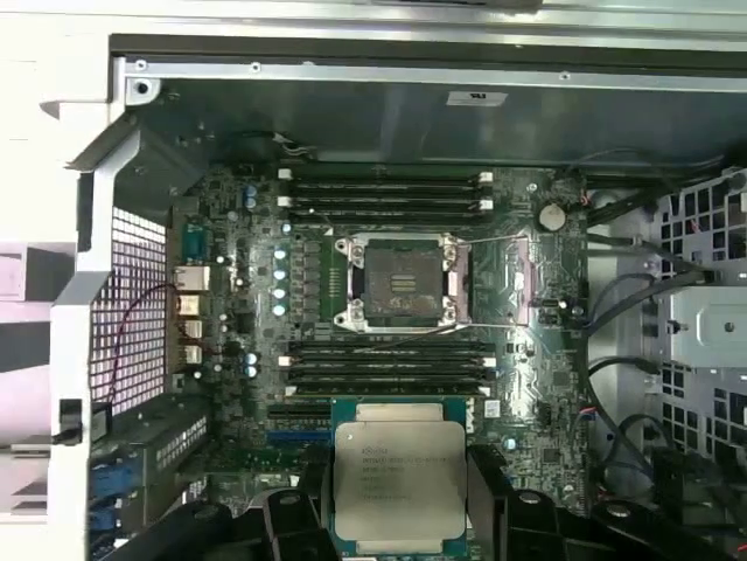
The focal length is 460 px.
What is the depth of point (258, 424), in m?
0.34
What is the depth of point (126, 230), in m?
0.26
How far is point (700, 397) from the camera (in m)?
0.32
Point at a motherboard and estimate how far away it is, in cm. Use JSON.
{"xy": [382, 316], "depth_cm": 34.8}
